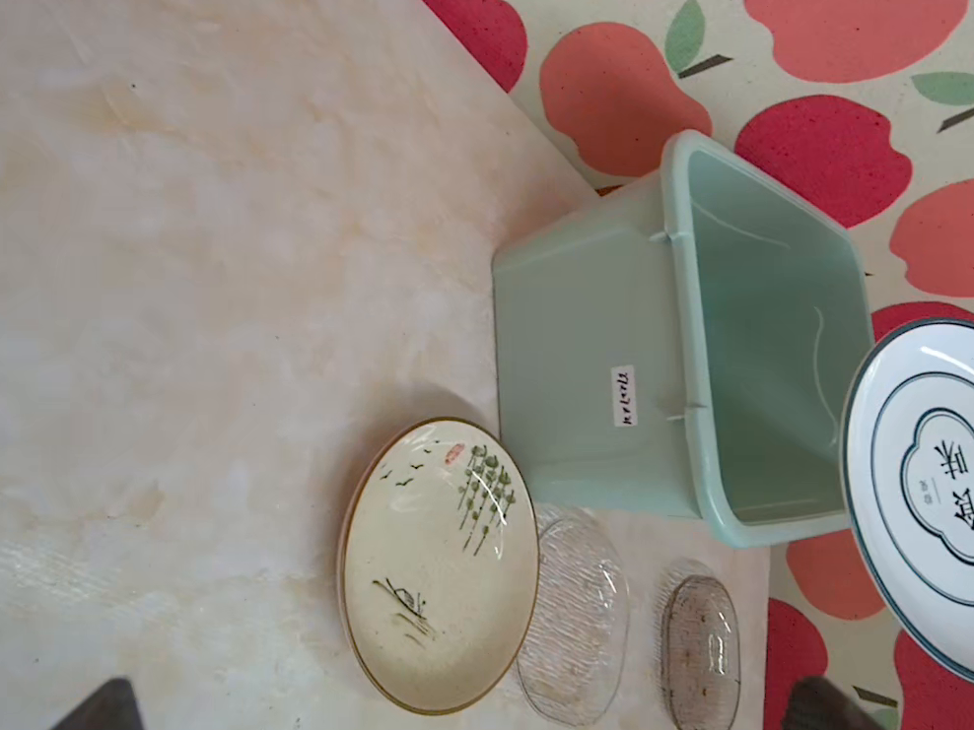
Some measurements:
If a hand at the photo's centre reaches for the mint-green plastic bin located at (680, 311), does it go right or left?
right
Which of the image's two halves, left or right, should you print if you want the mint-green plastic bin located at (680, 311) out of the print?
left
